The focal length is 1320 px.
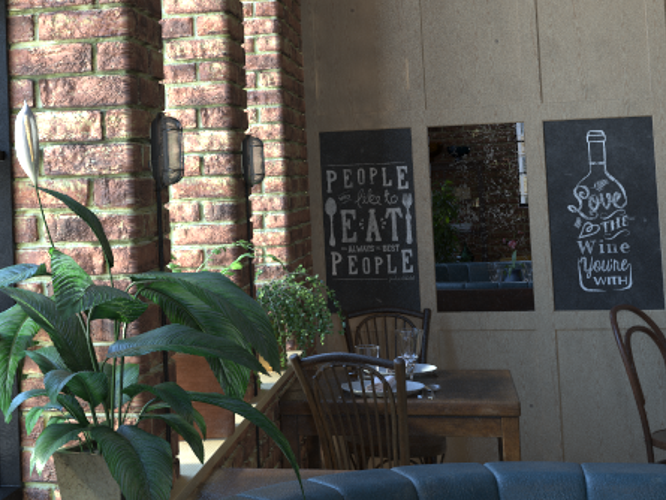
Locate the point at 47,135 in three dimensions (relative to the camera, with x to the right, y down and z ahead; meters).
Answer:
(-0.54, -0.22, 2.50)

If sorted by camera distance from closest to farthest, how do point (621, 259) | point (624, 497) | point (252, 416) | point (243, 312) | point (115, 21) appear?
point (243, 312) < point (252, 416) < point (115, 21) < point (624, 497) < point (621, 259)

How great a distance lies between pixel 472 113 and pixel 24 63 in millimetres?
3347

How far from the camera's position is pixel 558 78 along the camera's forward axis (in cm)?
560

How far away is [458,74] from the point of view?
5.64 m

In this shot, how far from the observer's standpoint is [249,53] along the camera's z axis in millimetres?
4910

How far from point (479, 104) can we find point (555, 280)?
772 mm

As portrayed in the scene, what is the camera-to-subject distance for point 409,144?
18.6ft

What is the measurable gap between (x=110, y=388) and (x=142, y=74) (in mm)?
670

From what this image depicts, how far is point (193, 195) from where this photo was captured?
371 centimetres

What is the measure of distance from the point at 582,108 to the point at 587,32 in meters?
0.31

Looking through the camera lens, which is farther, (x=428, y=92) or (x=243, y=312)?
(x=428, y=92)

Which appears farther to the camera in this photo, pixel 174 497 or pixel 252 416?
pixel 174 497

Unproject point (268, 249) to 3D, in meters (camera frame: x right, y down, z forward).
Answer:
(-0.23, 0.00, 4.93)

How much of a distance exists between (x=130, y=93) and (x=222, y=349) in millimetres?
607

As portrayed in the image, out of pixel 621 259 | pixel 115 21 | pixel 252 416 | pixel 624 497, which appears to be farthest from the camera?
pixel 621 259

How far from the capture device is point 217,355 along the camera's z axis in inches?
82.2

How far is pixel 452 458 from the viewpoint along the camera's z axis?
572cm

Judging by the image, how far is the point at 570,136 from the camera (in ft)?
18.4

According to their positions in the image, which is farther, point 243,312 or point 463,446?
point 463,446

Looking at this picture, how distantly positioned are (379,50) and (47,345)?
3.37 meters

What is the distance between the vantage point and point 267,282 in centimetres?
495

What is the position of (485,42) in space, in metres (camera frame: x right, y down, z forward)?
(0.62, -0.86, 5.62)
